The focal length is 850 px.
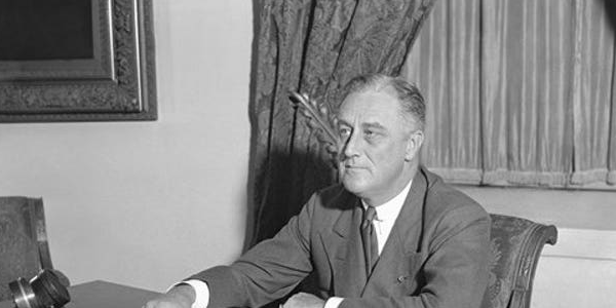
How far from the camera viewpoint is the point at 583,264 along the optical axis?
11.1 feet

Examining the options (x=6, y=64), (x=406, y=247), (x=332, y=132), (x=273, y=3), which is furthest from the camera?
(x=6, y=64)

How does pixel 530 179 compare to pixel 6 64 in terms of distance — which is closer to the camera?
pixel 530 179

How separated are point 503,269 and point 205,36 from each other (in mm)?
2148

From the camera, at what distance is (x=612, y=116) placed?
3382 mm

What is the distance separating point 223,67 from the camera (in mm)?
4214

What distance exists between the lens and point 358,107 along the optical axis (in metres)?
2.57

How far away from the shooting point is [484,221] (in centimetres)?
254

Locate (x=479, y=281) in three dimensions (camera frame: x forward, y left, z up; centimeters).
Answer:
(243, -49, -36)

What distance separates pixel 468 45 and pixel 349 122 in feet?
4.04

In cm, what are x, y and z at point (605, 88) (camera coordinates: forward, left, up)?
(340, -119, 26)

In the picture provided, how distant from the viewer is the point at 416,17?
11.7ft

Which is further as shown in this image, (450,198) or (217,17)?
(217,17)

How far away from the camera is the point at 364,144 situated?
2.60 meters

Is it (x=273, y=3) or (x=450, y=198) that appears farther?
(x=273, y=3)

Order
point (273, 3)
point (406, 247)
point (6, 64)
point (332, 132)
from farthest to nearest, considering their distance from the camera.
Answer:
point (6, 64) > point (273, 3) > point (332, 132) > point (406, 247)

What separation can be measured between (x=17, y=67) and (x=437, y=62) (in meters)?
2.29

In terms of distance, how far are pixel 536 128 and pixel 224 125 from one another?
1.55m

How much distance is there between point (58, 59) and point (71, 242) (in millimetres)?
1006

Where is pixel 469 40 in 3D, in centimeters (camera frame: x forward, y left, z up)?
(362, -69, 48)

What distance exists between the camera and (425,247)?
8.25 ft

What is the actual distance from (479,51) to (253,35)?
114cm

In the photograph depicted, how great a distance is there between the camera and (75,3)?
4435 millimetres
